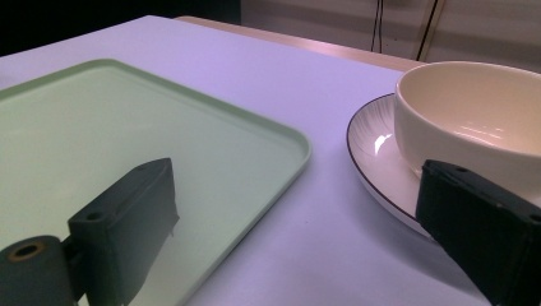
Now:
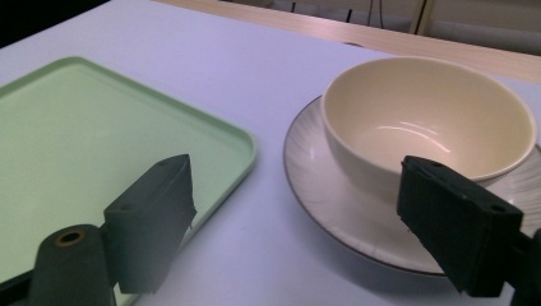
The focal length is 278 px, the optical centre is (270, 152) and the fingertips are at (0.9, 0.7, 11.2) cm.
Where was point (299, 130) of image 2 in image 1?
[356, 129]
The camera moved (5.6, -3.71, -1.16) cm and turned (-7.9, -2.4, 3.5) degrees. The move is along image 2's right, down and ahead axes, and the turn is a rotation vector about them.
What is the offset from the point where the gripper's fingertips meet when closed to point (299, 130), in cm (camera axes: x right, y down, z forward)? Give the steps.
Same point in image 1: (356, 129)
Lens distortion: small
Without the rotation = (356, 129) rotated by (7.9, 2.4, -3.5) degrees = (368, 83)
Shift in x = 368 - 299 = 69 px
Pixels from centre = 368 - 270 = 98 px
Depth = (focal length · move right - pixels from centre · move ahead) / shift = (278 · 5.6 - 98 · (-1.16)) / 69 = (1556.8 - (-113.68)) / 69 = 1670.48 / 69 = 24.2 cm
Right of the camera = (x - centre x) · depth / focal length = (299 - 270) · 24.2 / 278 = 2.5 cm
Down from the camera = (y - centre y) · depth / focal length = (130 - 152) · 24.2 / 278 = -1.9 cm
From the fingertips = (right, down, depth) - fingertips = (2.5, -1.9, 24.2) - (0.9, 0.7, 11.2) = (1.6, -2.6, 13.0) cm
If I closed now, would that point be between the fingertips? no
